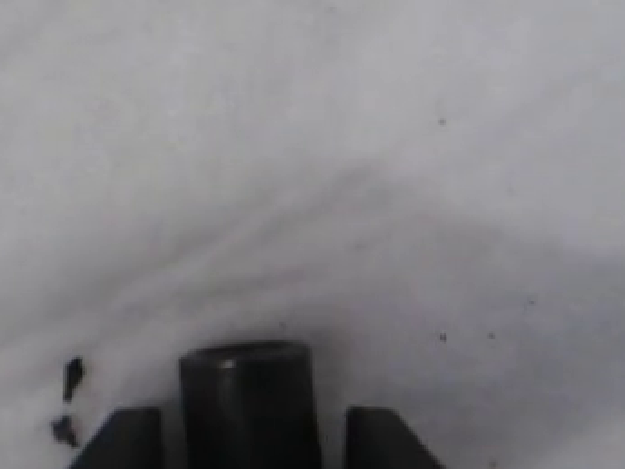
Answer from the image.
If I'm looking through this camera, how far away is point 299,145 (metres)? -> Somewhere near 0.124m.
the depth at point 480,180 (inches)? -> Its depth is about 5.2in.
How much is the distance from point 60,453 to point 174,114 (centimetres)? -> About 4.7cm apart.
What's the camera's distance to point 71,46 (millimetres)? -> 115mm or so.
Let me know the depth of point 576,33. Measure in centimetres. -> The depth is 13.6cm.
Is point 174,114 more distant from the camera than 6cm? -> yes
